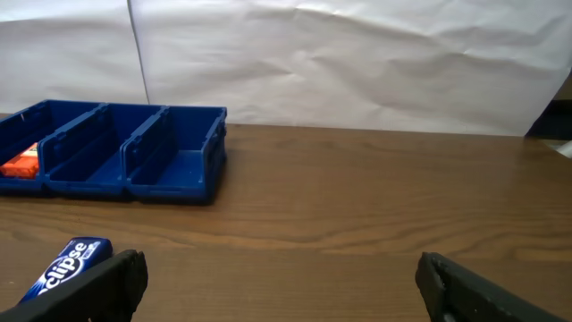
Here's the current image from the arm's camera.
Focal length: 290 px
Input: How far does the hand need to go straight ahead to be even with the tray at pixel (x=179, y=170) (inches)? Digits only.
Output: 12.4
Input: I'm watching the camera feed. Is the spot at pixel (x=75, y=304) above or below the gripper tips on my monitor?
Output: below
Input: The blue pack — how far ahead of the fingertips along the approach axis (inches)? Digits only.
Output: 4.2
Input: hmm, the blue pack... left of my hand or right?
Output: left
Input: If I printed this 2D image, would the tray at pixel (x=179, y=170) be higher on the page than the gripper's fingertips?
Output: yes
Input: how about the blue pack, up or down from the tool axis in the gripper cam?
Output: down
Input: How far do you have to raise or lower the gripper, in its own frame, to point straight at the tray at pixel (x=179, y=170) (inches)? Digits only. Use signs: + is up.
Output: -5.9
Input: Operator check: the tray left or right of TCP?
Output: left
